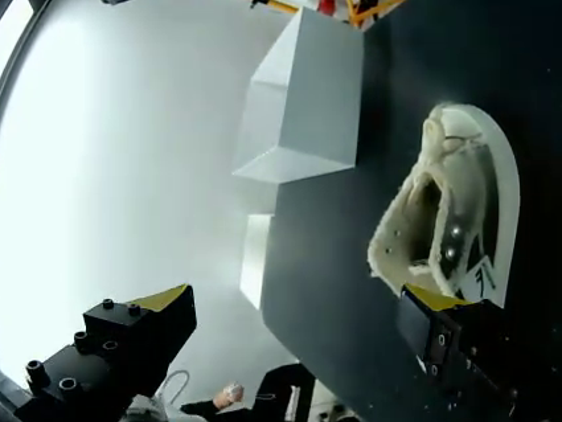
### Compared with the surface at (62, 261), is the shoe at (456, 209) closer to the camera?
yes

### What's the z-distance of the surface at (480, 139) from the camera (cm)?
roughly 19 cm

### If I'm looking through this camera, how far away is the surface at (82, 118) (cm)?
roughly 127 cm

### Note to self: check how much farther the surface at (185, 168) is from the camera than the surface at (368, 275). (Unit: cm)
roughly 111 cm

